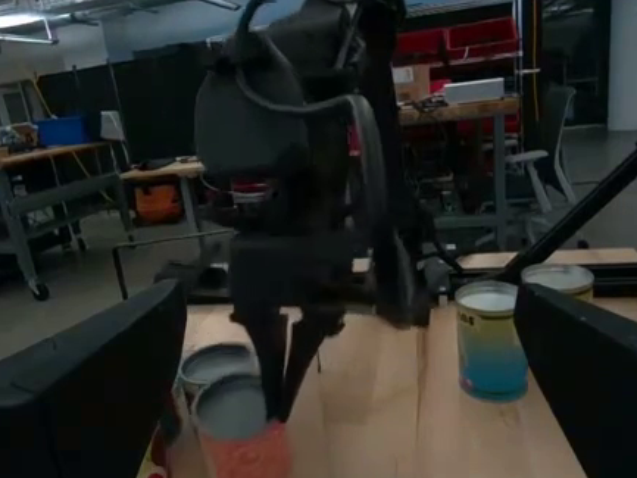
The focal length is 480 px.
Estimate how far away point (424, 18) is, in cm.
345.6
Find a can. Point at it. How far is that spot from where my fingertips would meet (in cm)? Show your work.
Where the fingertips would meet: pixel (363, 308), depth: about 11.0 cm
Can: pixel (495, 365), depth: about 44.9 cm
Forward = object depth - fingertip depth = 44.9 - 11.0 = 33.9 cm
Right of the fingertips: about 15.6 cm
Down from the fingertips: about 11.4 cm
Total distance = sqrt(forward^2 + right^2 + down^2) = sqrt(33.9^2 + 15.6^2 + 11.4^2) = 39.0 cm
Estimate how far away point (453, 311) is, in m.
0.66
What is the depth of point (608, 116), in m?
4.63
